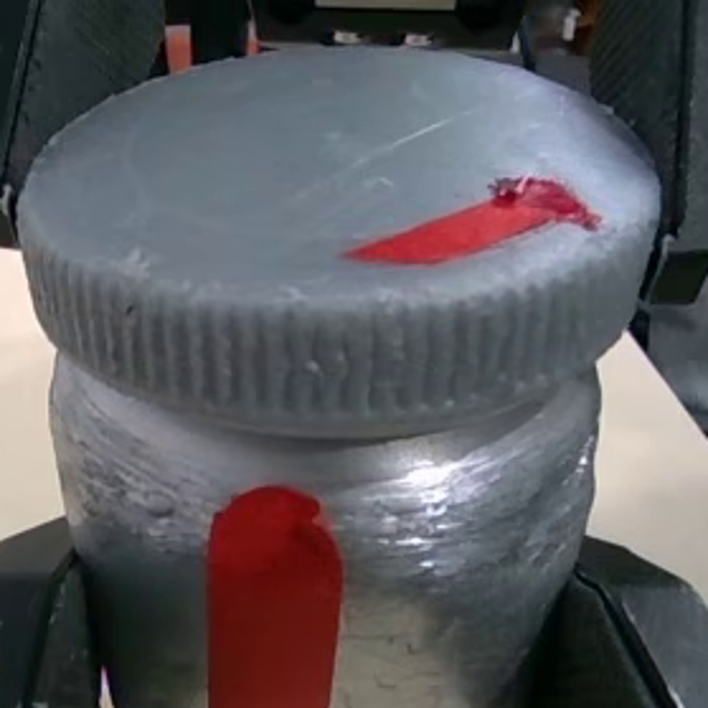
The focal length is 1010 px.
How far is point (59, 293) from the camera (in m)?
0.066
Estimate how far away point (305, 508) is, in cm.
6.5
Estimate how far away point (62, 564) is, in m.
0.081
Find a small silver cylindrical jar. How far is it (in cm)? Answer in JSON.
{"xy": [336, 280], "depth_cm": 5.9}
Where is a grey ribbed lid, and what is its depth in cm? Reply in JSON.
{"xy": [194, 216], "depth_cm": 6.6}
